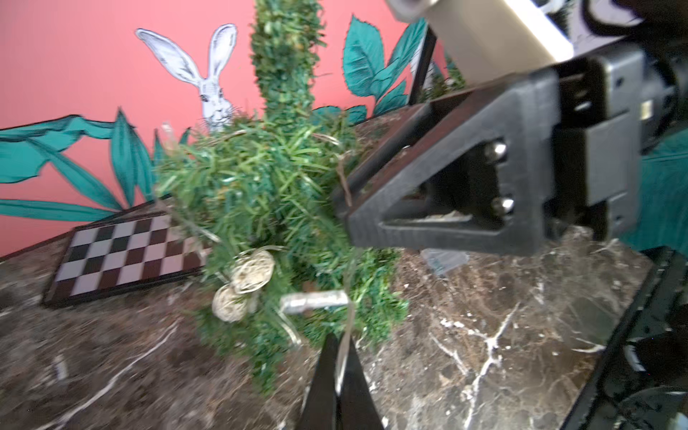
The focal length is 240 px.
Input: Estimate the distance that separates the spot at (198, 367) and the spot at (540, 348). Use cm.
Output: ~53.5 cm
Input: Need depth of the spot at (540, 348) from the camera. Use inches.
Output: ~15.3 in
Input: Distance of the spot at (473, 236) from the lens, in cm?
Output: ~10.0 cm
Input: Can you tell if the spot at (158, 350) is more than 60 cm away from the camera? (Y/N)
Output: N
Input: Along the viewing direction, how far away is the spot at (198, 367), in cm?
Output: ~35.4 cm
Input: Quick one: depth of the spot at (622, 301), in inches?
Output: ~17.5 in
